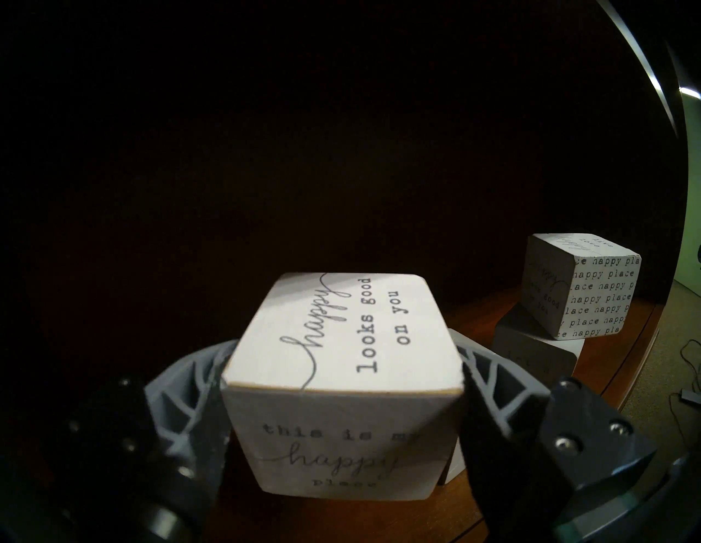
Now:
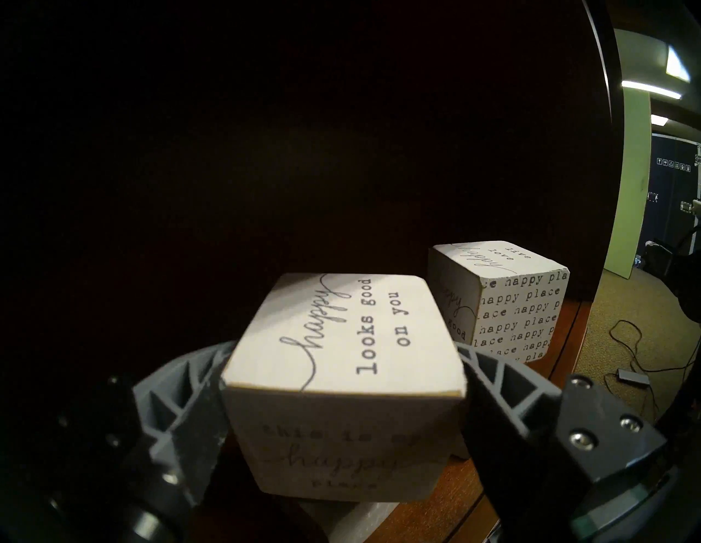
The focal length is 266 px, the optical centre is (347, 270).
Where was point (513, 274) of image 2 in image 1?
[598, 255]
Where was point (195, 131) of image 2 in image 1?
[334, 137]
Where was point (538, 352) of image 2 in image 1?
[615, 326]
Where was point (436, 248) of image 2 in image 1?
[535, 236]
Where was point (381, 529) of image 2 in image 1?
hidden
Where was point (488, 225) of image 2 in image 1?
[575, 225]
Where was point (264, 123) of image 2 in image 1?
[385, 130]
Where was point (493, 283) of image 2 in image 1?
[584, 260]
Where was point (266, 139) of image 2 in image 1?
[386, 144]
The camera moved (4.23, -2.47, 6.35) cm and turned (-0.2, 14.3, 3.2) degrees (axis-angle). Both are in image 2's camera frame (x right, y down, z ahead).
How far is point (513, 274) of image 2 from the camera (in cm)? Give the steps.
Match in image 1: (598, 255)
Lens distortion: too large to triangulate
Depth by eye ≈ 16.0 cm
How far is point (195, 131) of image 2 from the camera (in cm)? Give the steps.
Match in image 1: (334, 137)
Lens distortion: too large to triangulate
Depth by eye ≈ 22.6 cm
